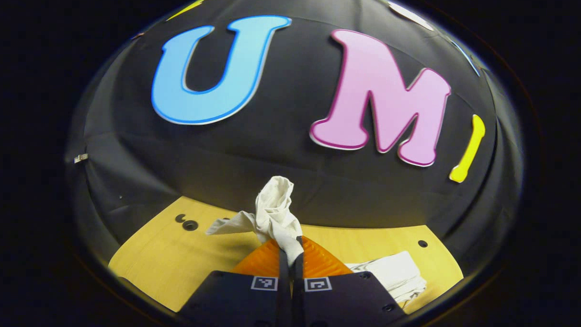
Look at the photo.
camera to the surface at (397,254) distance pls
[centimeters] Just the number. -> 32.9
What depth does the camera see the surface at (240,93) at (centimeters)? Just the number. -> 24.8
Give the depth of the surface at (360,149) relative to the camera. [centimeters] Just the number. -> 29.3
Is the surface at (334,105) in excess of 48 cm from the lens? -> No.
